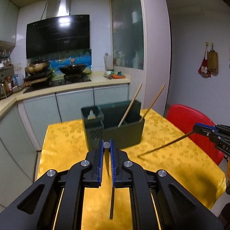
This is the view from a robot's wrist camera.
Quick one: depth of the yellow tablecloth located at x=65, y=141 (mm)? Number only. 424
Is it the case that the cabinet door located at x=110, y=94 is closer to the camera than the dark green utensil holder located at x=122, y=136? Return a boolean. false
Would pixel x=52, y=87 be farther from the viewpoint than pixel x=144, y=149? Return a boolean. true
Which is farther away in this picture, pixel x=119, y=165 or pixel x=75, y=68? pixel x=75, y=68
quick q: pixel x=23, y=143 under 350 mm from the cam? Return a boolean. false
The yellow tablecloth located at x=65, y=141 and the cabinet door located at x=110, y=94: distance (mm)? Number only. 773
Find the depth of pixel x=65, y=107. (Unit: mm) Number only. 977
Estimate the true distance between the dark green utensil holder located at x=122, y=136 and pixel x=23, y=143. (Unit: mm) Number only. 1036
